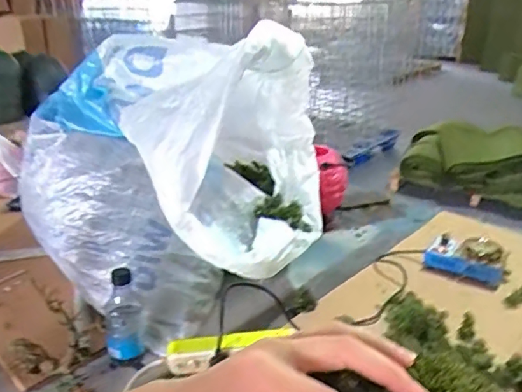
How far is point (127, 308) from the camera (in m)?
0.799
